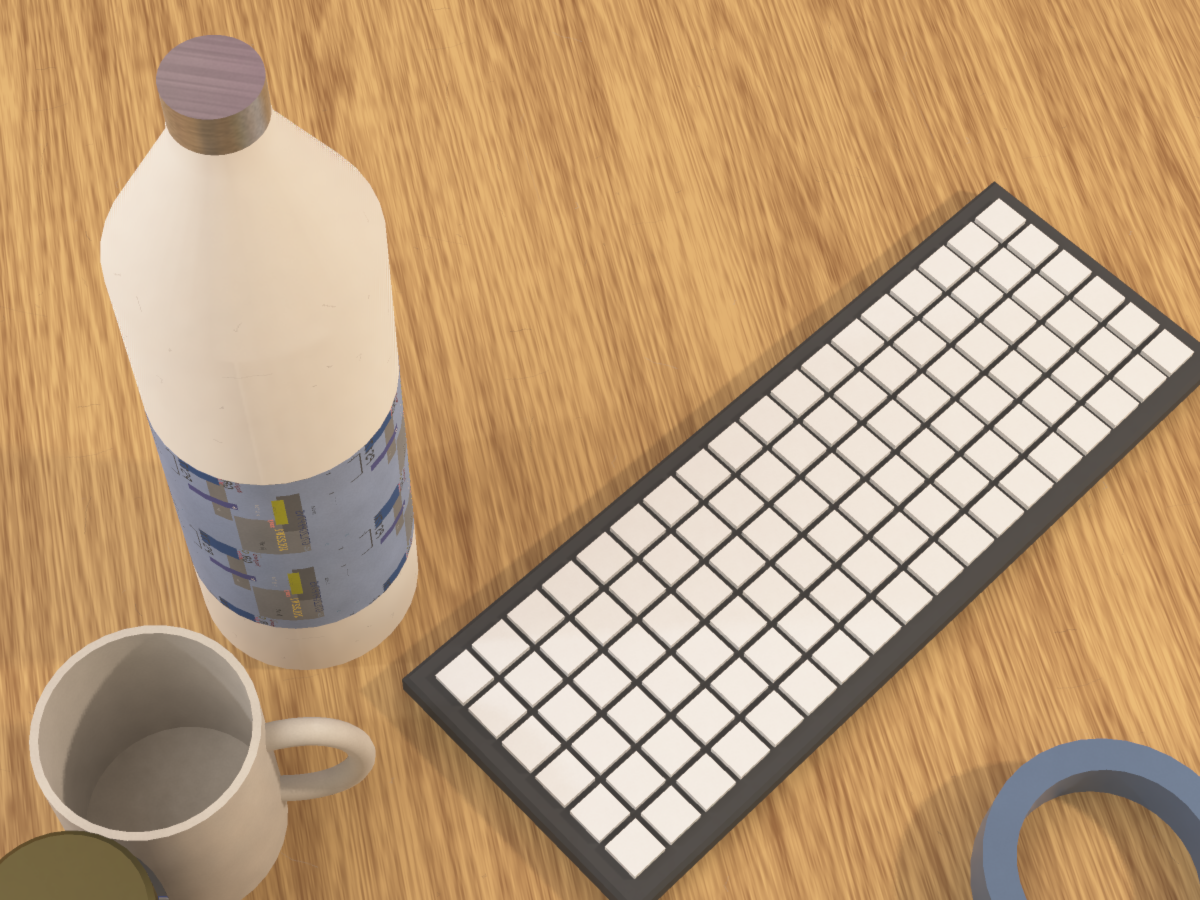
Q: How far away from the viewer does the keyboard seen at x=805, y=544 sit? In mm, please.
A: about 830 millimeters
Q: Between the bottle seen at x=267, y=364 and the spot at pixel x=143, y=757, which is further from where the shot was taken?
A: the spot at pixel x=143, y=757
Q: What depth does the camera see the mug seen at x=175, y=755 at? In mm, please.
A: about 790 millimeters
Q: Give me the range from the camera to the spot at pixel x=313, y=214. In mm, please.
A: about 601 millimeters
Q: Work out how far the spot at pixel x=550, y=676 is from the bottle seen at x=267, y=364. In mm, please.
A: about 230 millimeters
Q: the camera and the spot at pixel x=701, y=724 more than 1700 millimeters apart?
A: no
Q: Tell me how far into the scene the spot at pixel x=635, y=823 sits, measured from the camera. In mm, please.
A: about 769 millimeters
Q: camera to the spot at pixel x=550, y=676 distance pls
In mm, please.
A: about 798 millimeters
